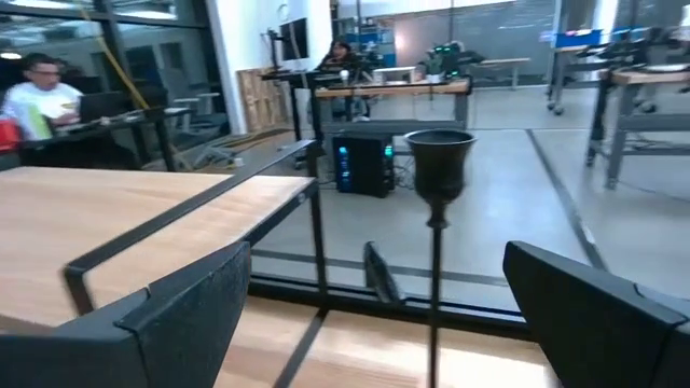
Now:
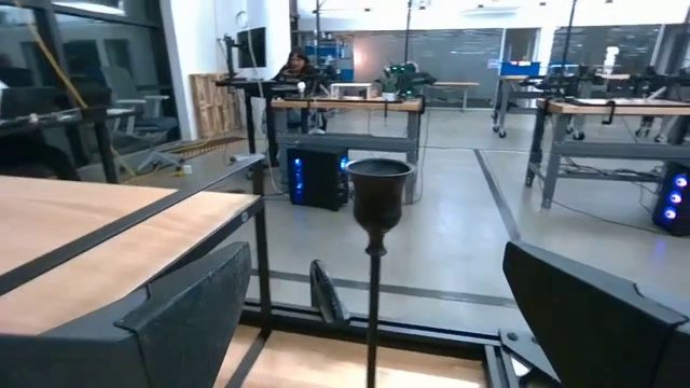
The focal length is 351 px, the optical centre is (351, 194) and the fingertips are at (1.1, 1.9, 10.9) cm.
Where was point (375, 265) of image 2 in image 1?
[437, 238]
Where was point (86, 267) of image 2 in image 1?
[163, 244]
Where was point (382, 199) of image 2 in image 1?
[443, 169]
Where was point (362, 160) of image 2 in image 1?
[421, 132]
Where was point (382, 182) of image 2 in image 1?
[444, 151]
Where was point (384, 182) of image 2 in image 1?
[446, 151]
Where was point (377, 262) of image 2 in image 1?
[439, 235]
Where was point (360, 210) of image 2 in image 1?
[421, 182]
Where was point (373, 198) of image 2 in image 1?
[435, 168]
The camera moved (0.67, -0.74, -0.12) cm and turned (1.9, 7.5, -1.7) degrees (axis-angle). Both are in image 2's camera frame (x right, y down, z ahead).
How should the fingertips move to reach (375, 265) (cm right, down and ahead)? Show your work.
Same point in image 1: (437, 238)
Lens distortion: small
Corrected for the turn = (437, 238) rotated by (-1.9, -7.5, 1.7) degrees = (388, 251)
Shift in y = 251 - 265 = -14 px
Pixels from centre = 251 - 194 = 57 px
Depth = (focal length × move down - pixels from centre × move ahead) / shift = (351 × (-0.74) - 57 × (-0.12)) / (-14) = (-259.74 - (-6.84)) / (-14) = -252.9 / (-14) = 18.1 cm
Right of the camera = (x - centre x) × depth / focal length = (375 - 351) × 18.1 / 351 = 1.2 cm
Down from the camera = (y - centre y) × depth / focal length = (265 - 194) × 18.1 / 351 = 3.7 cm
From the fingertips = (right, down, depth) - fingertips = (1.2, 3.7, 18.1) - (1.1, 1.9, 10.9) = (0.1, 1.8, 7.2) cm
Between the fingers? no
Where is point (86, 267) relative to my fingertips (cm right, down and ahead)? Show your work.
Same point in image 1: (163, 244)
Lens distortion: small, but the point shifts too little to triangulate reliably
Estimated depth ≈ 19.1 cm
Right of the camera ≈ -14.7 cm
Down from the camera ≈ 4.1 cm
From the fingertips = (right, down, depth) - fingertips = (-14.7, 4.1, 19.1) - (1.1, 1.9, 10.9) = (-15.8, 2.2, 8.2) cm
Between the fingers? no
